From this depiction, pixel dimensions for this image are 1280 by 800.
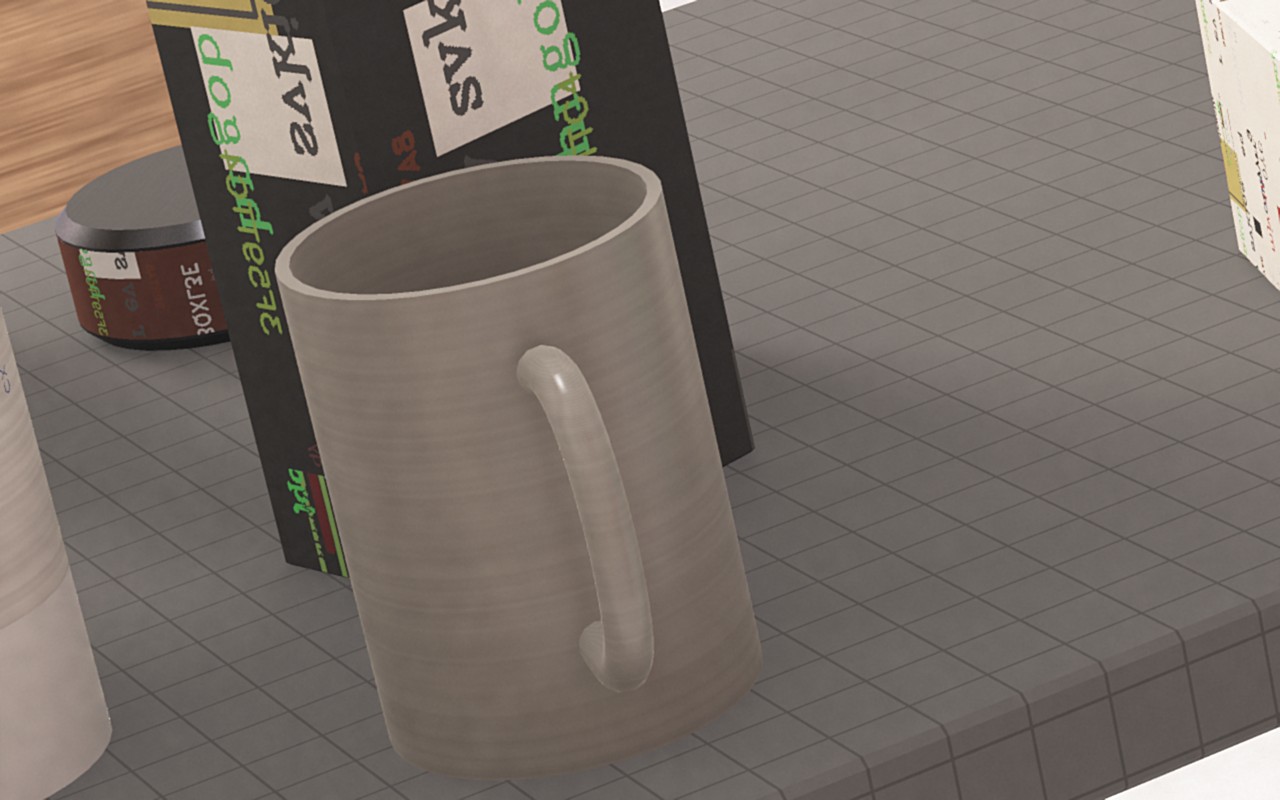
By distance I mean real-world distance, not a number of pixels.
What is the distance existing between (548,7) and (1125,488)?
168mm

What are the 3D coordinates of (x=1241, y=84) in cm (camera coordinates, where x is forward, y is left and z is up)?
(119.9, -14.4, 7.5)

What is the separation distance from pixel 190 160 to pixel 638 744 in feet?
0.641

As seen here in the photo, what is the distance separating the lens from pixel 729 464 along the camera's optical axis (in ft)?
3.885

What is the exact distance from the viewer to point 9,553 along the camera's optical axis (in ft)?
3.503

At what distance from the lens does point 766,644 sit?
1078 millimetres

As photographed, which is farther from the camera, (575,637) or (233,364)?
(233,364)

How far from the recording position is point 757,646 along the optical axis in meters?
1.066

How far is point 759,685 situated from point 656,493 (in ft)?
0.183

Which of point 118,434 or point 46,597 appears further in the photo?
point 118,434

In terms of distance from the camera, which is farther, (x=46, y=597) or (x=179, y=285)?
(x=179, y=285)

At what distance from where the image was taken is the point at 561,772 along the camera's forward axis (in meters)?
1.036

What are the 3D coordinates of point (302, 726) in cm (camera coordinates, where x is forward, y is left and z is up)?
(108.9, 7.3, -7.1)

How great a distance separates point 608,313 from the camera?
101.3cm

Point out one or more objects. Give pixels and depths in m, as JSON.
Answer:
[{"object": "mug", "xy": [522, 466], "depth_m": 1.013}]

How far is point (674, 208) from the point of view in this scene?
116.2 centimetres

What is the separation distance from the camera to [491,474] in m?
1.014

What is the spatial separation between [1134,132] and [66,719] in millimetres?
399
